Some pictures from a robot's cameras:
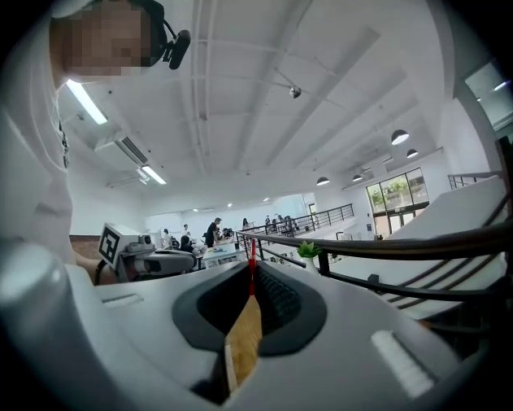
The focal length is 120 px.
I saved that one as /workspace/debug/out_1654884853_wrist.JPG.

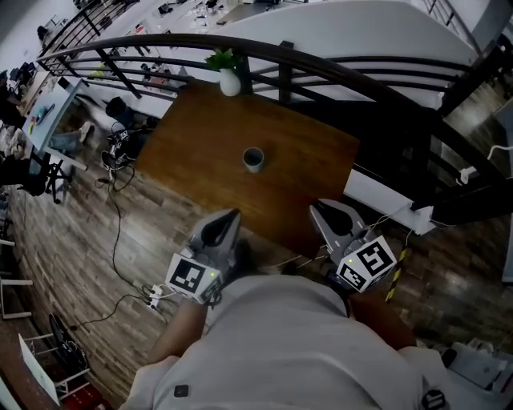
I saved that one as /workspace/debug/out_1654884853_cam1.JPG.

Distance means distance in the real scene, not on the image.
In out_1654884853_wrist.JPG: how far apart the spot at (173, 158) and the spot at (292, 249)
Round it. ~19 feet
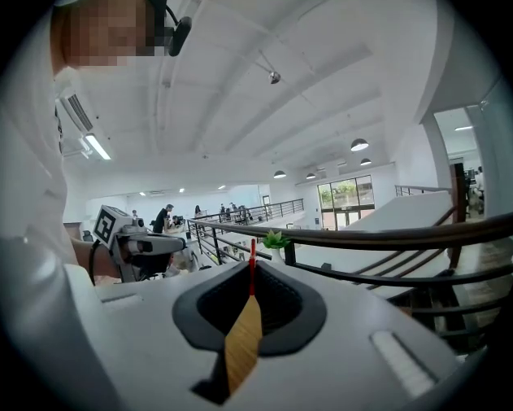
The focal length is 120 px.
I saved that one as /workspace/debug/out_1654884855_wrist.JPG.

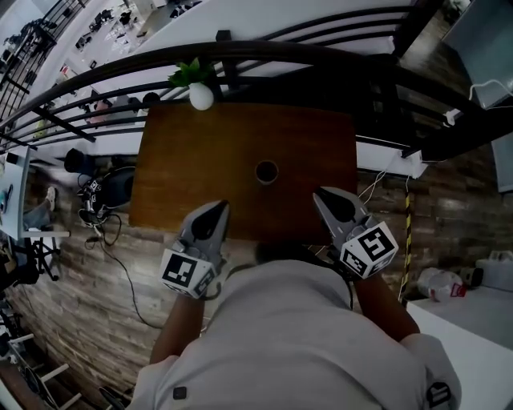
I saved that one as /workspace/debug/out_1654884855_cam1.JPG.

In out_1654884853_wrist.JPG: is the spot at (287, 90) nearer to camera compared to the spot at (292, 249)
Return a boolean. true
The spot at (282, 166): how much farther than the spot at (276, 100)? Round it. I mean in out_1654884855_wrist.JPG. ~13 feet
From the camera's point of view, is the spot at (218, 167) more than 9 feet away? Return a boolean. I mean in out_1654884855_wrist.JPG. true
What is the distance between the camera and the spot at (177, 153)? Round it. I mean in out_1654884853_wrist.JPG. ~10 feet
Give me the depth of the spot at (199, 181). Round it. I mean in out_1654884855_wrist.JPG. ~15 feet
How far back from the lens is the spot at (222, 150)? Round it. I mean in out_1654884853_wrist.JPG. ~12 feet
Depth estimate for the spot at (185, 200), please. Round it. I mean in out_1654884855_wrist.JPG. ~17 feet
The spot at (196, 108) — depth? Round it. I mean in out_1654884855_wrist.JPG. ~8 feet
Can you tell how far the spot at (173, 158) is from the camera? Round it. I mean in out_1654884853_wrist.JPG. ~11 feet
